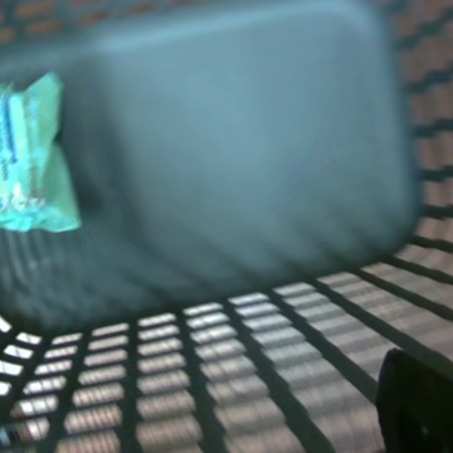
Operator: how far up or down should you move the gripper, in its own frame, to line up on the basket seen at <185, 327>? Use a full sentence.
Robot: In the gripper's frame, the vertical correction needed to align with the basket seen at <185, 327> is 117 millimeters down.
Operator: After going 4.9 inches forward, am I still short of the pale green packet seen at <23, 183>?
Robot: yep
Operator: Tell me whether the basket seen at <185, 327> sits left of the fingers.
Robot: nope
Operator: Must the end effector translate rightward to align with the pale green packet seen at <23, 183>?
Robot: nope
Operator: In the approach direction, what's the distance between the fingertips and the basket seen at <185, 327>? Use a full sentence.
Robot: For the fingertips to be even with the basket seen at <185, 327>, the arm must advance 157 millimeters.
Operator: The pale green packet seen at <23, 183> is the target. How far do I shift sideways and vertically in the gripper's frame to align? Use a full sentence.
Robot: The alignment correction needed for the pale green packet seen at <23, 183> in the gripper frame is 105 millimeters to the left and 27 millimeters down.
